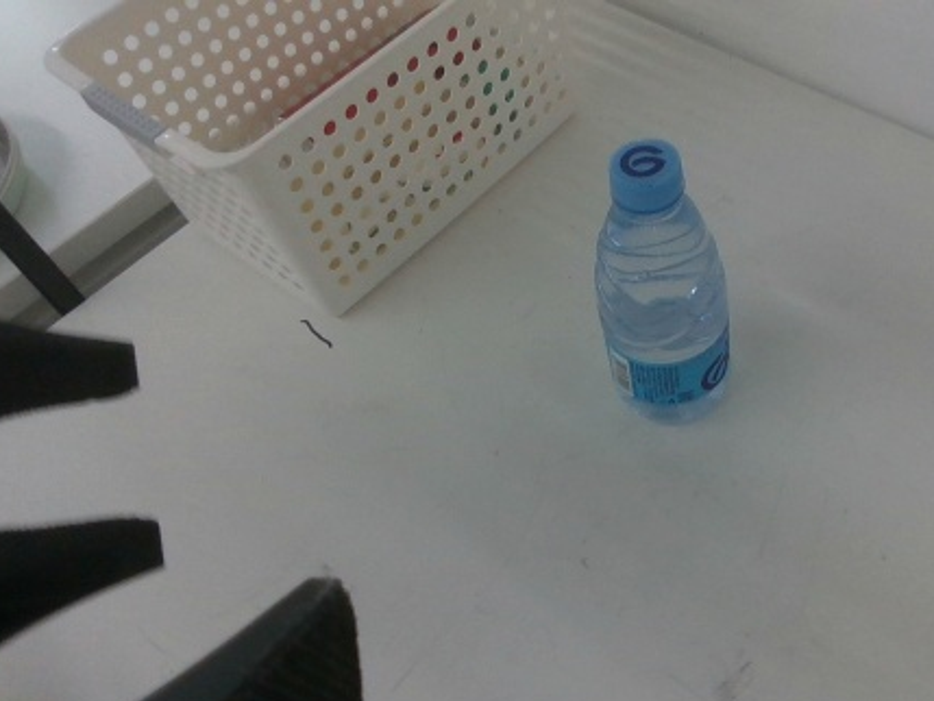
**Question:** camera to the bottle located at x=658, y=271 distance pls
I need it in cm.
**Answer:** 44.2 cm

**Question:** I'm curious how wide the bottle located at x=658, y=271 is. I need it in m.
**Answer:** 0.060 m

